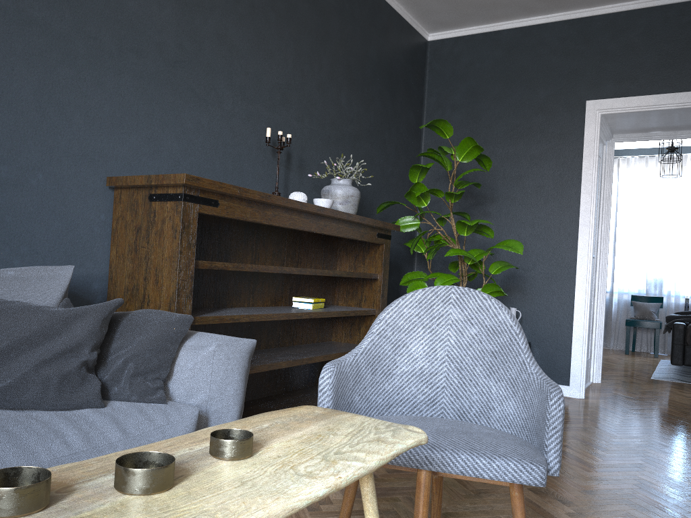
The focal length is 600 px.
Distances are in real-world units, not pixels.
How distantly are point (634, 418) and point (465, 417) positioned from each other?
2.68 meters

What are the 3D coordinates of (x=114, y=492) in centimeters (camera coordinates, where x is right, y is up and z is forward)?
(-28, -27, 72)

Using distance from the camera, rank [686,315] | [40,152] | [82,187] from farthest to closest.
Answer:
[686,315]
[82,187]
[40,152]

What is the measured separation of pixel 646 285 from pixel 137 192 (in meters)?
7.85

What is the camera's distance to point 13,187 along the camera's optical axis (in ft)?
7.13

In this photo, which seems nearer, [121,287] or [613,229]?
[121,287]

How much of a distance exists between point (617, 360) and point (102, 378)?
6830 millimetres

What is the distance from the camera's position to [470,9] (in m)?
4.76

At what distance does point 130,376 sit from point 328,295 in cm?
232

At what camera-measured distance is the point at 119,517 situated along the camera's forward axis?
645mm

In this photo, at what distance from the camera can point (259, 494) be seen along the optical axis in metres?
0.74

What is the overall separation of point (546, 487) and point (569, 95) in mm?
3313

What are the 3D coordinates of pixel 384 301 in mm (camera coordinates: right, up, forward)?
(251, -211, 3869)

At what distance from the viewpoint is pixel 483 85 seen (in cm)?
505

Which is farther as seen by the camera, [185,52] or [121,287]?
[185,52]

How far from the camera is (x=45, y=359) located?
1558mm

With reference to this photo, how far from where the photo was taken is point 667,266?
8.31 metres

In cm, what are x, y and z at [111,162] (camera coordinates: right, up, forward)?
(-99, 45, 253)

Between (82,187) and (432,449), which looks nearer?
(432,449)

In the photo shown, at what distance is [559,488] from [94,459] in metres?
2.14

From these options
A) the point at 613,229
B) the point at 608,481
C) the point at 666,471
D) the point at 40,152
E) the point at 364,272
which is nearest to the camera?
the point at 40,152

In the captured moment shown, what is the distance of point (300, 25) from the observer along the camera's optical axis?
365 cm

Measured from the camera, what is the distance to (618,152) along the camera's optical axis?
890 cm
